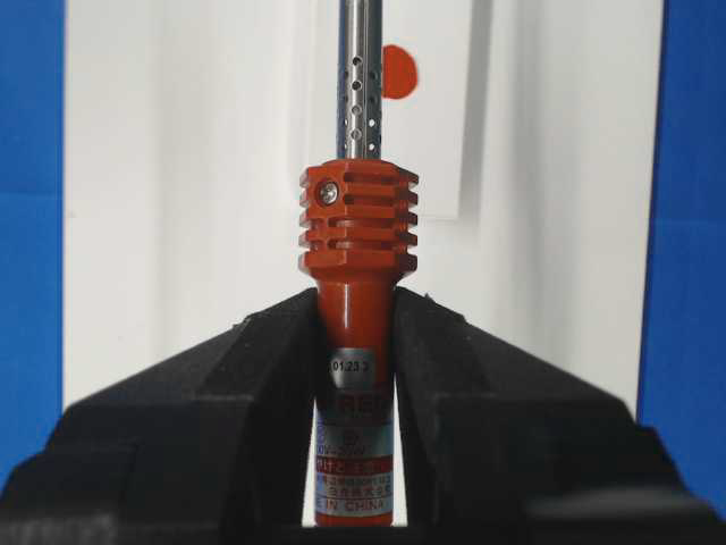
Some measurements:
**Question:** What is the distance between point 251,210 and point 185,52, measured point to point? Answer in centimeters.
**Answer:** 6.0

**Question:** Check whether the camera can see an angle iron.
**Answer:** no

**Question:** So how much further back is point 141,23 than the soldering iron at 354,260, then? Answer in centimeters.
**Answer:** 11.2

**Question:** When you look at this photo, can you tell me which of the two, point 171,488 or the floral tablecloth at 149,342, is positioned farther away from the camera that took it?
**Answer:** floral tablecloth not visible

